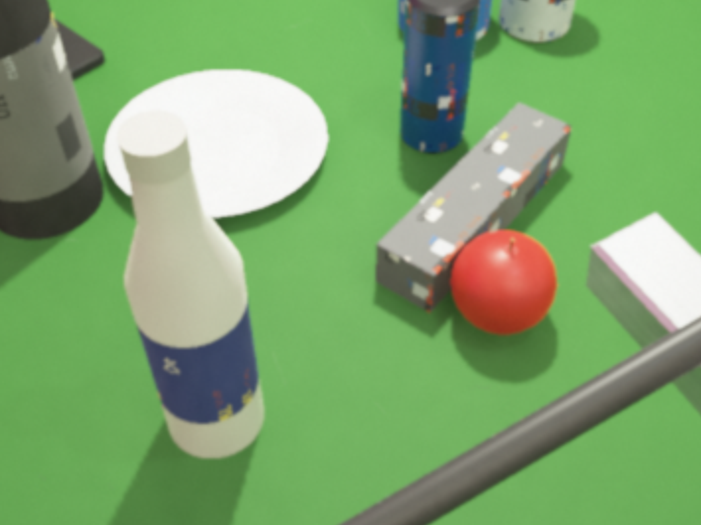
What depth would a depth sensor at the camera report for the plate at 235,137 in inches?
~28.6 in
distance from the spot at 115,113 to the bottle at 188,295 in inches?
~14.8 in
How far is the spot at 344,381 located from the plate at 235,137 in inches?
~10.0 in
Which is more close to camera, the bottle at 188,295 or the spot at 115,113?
The bottle at 188,295
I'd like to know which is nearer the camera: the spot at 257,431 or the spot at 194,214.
The spot at 194,214
